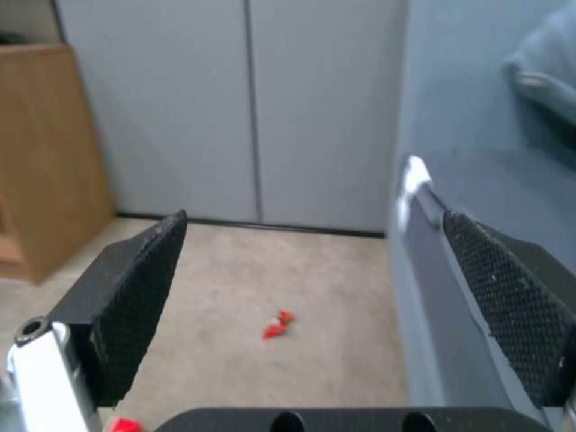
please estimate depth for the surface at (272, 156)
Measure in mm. About 879 mm
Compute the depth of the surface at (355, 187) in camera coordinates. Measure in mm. About 854 mm
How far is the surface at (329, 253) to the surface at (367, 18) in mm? About 483 mm
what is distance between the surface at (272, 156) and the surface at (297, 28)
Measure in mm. About 278 mm
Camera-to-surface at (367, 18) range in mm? About 668 mm
